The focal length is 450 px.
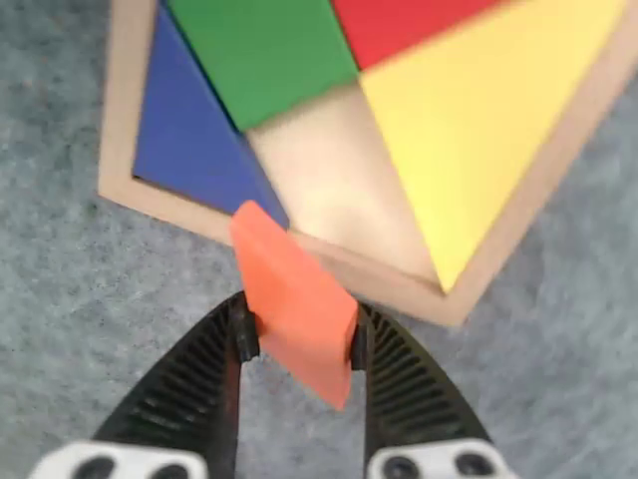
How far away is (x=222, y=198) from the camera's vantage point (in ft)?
0.435

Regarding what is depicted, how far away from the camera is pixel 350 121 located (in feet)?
0.410

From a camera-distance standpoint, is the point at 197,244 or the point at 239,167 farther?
the point at 197,244

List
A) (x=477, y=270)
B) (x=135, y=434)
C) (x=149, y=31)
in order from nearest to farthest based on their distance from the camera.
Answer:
1. (x=135, y=434)
2. (x=149, y=31)
3. (x=477, y=270)

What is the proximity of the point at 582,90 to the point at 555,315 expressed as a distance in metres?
0.076

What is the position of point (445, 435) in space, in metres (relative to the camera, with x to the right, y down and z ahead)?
(0.021, 0.035, 0.080)

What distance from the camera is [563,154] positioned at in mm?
116

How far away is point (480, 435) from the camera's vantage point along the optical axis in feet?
0.261

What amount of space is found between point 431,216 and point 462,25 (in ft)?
0.160

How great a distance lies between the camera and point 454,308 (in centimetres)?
14.3

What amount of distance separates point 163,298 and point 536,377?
0.137 metres

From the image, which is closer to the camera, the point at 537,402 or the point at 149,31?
the point at 149,31

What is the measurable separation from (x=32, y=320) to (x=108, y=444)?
128 millimetres

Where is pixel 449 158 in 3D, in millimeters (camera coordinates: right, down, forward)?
(32, -22, 119)

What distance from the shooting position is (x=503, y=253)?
0.132m

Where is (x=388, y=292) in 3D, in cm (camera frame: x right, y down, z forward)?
(1.9, 1.7, 14.3)

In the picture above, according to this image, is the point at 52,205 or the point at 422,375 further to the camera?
the point at 52,205

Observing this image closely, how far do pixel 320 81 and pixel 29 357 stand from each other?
0.164 metres

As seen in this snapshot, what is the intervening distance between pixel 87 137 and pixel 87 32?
0.030 metres

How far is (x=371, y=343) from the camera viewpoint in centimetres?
10.7

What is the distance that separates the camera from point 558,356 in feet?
0.517

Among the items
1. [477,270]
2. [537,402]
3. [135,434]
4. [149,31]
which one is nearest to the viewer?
[135,434]

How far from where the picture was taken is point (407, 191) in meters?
0.125
